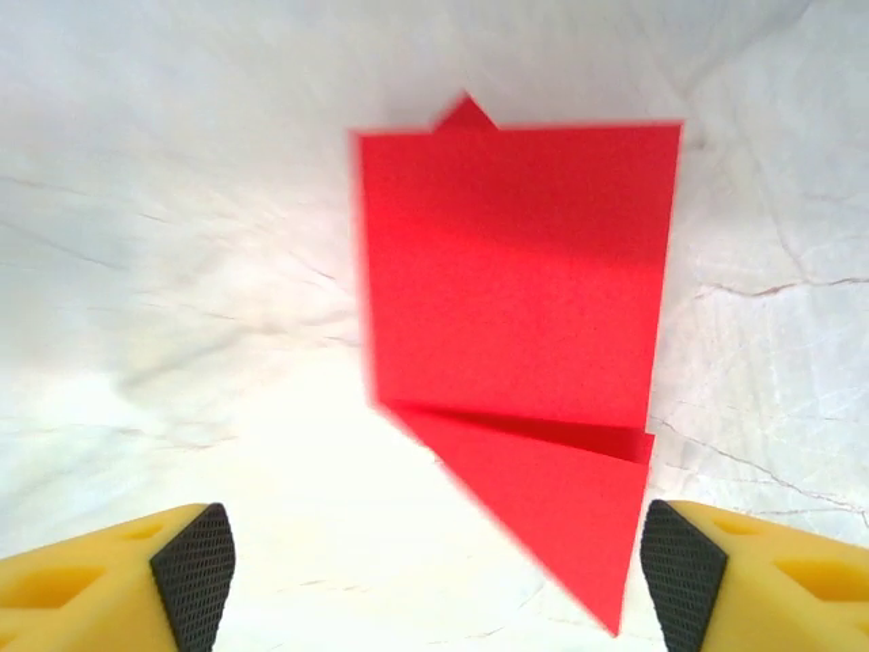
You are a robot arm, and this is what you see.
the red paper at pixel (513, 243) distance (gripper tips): 11 cm
